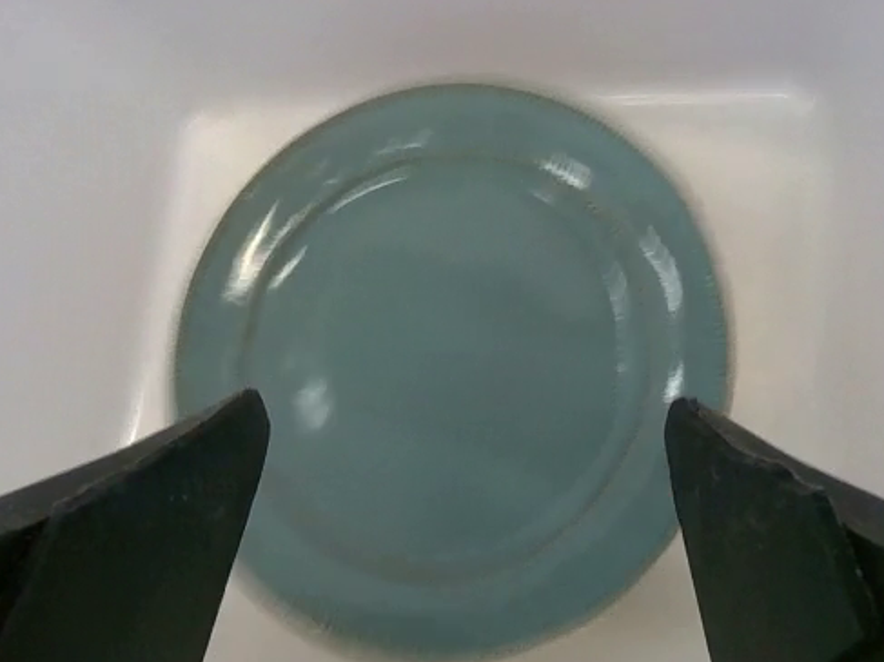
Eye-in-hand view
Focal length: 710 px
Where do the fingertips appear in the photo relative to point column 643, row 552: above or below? above
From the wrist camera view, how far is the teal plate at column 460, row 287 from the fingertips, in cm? 12.9
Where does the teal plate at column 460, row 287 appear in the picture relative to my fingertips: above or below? above
